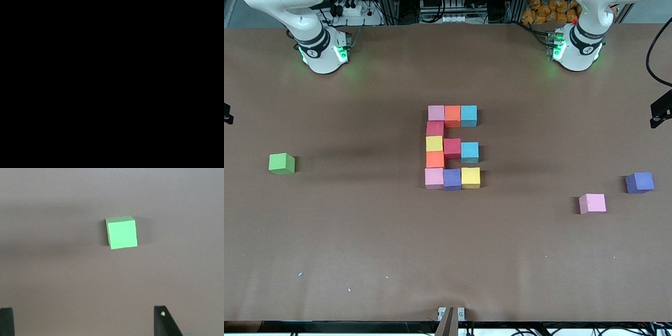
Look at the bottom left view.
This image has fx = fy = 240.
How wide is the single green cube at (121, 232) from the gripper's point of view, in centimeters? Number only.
6.3
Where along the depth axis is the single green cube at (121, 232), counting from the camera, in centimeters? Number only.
52.1
